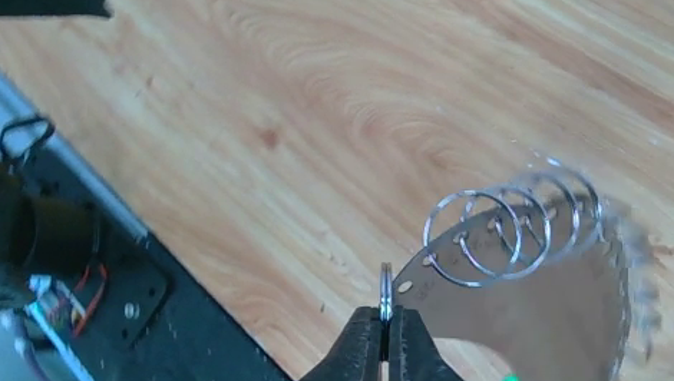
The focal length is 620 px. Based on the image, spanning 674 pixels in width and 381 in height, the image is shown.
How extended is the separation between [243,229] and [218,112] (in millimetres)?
92

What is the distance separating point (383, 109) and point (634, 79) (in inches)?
5.99

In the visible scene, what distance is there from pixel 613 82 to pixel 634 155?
0.044 metres

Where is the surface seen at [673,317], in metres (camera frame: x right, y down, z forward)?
(0.176, 0.066, 0.303)

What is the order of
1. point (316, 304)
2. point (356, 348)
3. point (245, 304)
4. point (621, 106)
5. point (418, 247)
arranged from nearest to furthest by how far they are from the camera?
point (356, 348)
point (621, 106)
point (418, 247)
point (316, 304)
point (245, 304)

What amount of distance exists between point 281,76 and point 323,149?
0.218 ft

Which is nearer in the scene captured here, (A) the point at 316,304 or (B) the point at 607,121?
(B) the point at 607,121

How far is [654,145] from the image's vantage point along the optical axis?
1.062 ft

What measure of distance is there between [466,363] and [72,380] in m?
0.324

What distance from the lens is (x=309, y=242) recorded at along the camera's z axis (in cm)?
41.5

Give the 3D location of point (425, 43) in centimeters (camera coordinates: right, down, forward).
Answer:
(5.7, -9.3, 40.0)

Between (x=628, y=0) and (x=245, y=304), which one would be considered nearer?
(x=628, y=0)

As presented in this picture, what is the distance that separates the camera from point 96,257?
0.490 meters

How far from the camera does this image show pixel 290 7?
0.456m

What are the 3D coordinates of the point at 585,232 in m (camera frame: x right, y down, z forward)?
(0.137, 0.023, 0.328)

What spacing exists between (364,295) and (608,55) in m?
0.203

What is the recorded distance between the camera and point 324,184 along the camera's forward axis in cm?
41.7

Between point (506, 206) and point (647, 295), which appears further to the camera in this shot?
point (506, 206)

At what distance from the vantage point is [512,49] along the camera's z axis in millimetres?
372

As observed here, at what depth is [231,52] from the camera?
47.5 centimetres

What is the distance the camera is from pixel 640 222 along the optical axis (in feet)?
1.048

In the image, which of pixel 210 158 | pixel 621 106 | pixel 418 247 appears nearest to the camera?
pixel 621 106

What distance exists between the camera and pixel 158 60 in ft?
1.673
